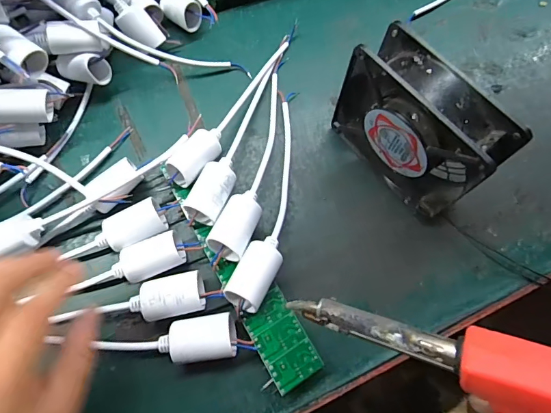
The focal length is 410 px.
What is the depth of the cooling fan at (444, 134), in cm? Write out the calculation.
Opposite edges: (352, 50), (483, 181)
Physical size ≈ 14.4 cm
Size in the image = √((483 - 352)² + (181 - 50)²) = 185 px
Depth = focal length · physical size / size in the image = 410 · 14.4 / 185 = 31.9 cm
